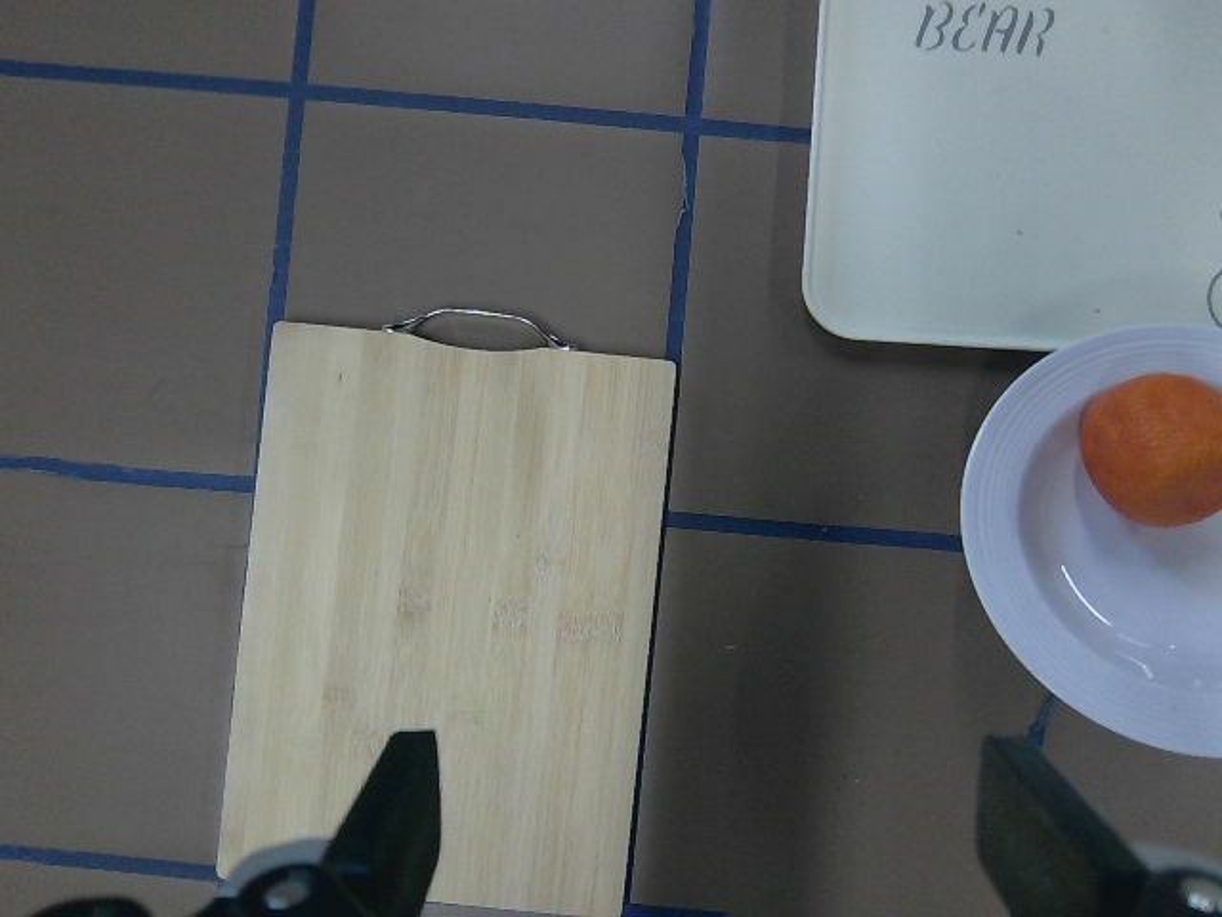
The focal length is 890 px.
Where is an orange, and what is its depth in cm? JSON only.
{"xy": [1152, 430], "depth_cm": 44.4}
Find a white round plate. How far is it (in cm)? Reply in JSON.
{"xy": [1104, 602], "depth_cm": 48.7}
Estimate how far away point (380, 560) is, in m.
0.524
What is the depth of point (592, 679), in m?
0.526
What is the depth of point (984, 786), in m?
0.144
